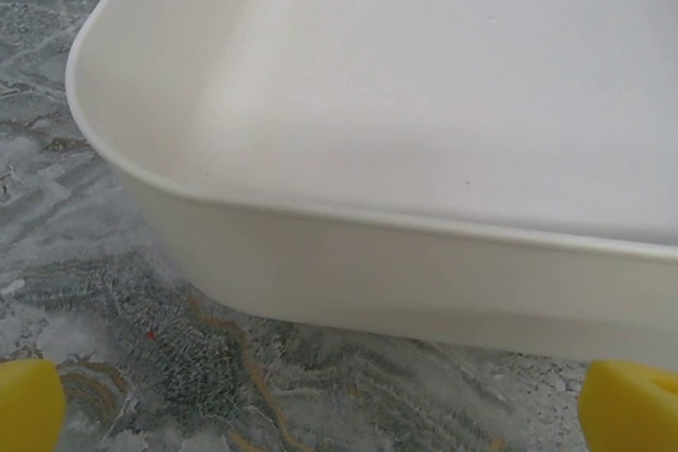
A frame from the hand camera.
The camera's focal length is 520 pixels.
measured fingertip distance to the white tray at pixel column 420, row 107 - 6.0 in
